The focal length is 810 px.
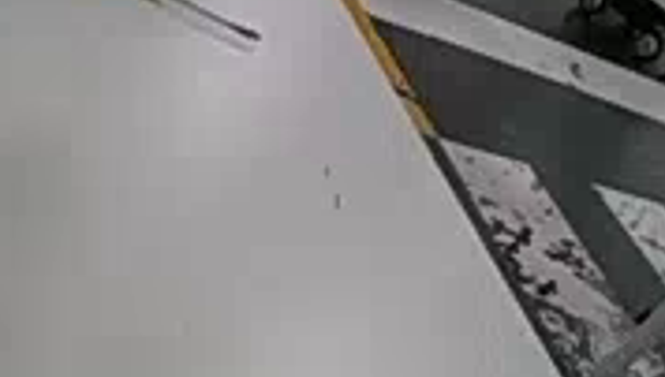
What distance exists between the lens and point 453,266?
636 millimetres

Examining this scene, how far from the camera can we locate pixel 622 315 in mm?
2350

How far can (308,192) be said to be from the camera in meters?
0.61

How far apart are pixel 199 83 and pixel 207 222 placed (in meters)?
0.17

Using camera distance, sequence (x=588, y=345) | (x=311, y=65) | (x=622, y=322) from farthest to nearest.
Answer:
(x=622, y=322)
(x=588, y=345)
(x=311, y=65)

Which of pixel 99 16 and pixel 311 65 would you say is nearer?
pixel 99 16

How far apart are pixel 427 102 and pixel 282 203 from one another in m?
2.26

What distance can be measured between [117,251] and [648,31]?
484.9cm

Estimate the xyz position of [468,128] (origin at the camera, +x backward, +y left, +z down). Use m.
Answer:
(-2.808, -0.460, -0.208)

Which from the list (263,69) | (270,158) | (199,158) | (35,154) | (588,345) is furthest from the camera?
(588,345)

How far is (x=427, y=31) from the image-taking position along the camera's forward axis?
10.929 feet

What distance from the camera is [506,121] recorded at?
118.34 inches

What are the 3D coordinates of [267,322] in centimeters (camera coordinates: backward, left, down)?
(-48.5, 4.0, 7.9)

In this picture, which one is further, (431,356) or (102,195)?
(431,356)

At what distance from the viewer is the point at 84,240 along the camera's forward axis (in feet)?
1.50

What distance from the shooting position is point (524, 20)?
4.21 meters

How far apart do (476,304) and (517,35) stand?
11.516 feet

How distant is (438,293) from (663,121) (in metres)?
3.78

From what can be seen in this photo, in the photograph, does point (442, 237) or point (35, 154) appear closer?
point (35, 154)

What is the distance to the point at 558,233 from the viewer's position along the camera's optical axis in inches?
99.59

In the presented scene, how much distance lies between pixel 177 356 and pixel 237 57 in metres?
0.35

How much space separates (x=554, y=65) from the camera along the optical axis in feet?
12.70

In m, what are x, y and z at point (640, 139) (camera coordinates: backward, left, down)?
(-3.647, -1.344, -0.219)
